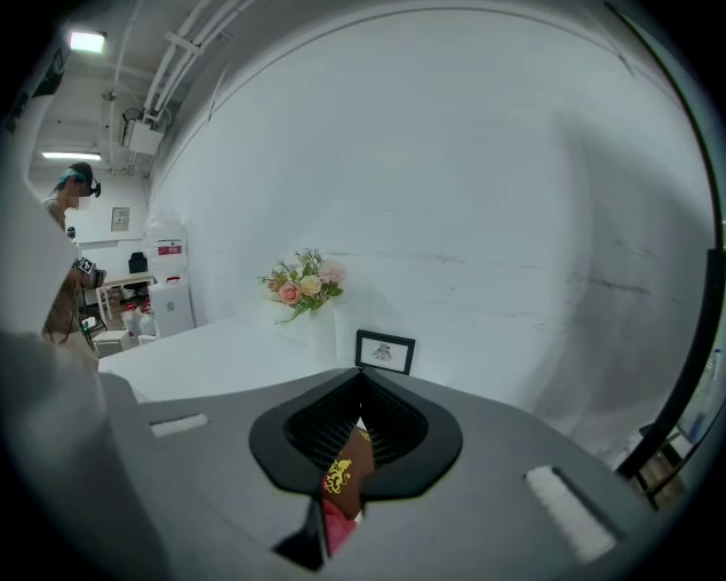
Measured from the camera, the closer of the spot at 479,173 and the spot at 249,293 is the spot at 479,173.
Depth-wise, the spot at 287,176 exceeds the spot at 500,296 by 145 mm.
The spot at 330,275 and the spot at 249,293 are 477 mm apart.
